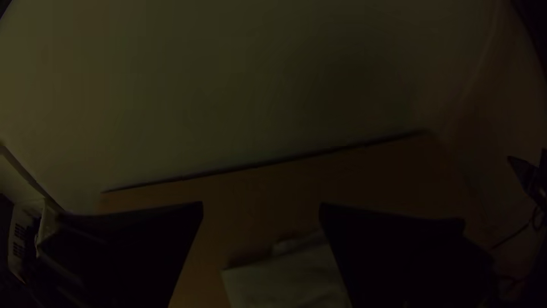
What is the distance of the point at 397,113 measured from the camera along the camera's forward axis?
0.51 meters

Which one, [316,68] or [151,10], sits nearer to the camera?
[151,10]

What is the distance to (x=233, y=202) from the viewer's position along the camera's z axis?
0.45 m

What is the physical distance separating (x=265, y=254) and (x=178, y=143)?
30.3 centimetres

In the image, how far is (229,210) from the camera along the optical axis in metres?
0.44

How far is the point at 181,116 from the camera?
0.36m

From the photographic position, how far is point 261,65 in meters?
0.32

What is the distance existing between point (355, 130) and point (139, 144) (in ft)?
1.85

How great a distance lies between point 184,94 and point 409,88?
0.58 metres

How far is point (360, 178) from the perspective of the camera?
19.04 inches

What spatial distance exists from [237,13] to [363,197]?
481 millimetres

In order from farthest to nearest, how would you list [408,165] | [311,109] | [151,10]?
[408,165] → [311,109] → [151,10]

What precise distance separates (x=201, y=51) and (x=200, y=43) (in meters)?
0.01

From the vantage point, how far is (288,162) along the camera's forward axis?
524 mm

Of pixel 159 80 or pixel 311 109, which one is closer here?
pixel 159 80

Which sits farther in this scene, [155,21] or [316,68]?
[316,68]

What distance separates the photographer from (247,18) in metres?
0.24

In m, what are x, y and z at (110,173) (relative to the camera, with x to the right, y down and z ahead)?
(-0.407, 0.045, 0.416)

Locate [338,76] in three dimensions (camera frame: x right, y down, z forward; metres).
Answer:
(0.160, -0.166, 0.364)

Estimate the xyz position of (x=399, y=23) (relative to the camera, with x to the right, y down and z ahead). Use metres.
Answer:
(0.290, -0.280, 0.263)

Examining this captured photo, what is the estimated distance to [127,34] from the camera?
0.663ft

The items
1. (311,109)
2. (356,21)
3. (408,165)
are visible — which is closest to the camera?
(356,21)

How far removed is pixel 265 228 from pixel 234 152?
19.4 centimetres
